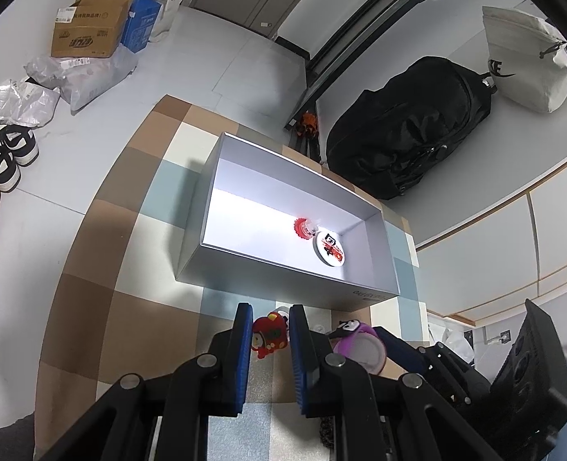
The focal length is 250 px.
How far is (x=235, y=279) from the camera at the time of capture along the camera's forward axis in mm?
162

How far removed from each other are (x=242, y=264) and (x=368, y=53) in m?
1.305

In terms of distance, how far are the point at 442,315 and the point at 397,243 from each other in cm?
97.8

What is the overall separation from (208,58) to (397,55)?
0.972m

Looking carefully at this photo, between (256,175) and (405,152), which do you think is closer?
(256,175)

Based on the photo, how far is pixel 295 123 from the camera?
1.127m

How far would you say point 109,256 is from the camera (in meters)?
0.143

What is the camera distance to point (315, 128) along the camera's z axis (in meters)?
1.131

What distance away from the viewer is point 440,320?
3.508 feet

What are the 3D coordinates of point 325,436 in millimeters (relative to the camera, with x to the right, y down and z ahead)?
(38, 168, 156)

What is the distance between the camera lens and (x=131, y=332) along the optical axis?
13.1cm

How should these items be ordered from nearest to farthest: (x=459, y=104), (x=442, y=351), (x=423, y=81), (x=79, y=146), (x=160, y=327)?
(x=160, y=327) → (x=442, y=351) → (x=459, y=104) → (x=423, y=81) → (x=79, y=146)

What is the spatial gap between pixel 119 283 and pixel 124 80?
103.5 centimetres

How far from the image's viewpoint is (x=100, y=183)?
0.547 metres

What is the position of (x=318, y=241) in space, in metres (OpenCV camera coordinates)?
(0.035, 0.011, 0.257)

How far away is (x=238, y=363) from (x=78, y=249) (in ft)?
0.463

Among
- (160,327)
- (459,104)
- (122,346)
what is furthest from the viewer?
(459,104)

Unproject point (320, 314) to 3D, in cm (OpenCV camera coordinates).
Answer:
(3.5, 7.8, 22.6)

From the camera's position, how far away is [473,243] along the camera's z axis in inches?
18.92

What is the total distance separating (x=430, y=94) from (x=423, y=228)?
296mm

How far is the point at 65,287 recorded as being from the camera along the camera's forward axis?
0.114 m

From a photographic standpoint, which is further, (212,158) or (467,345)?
(467,345)
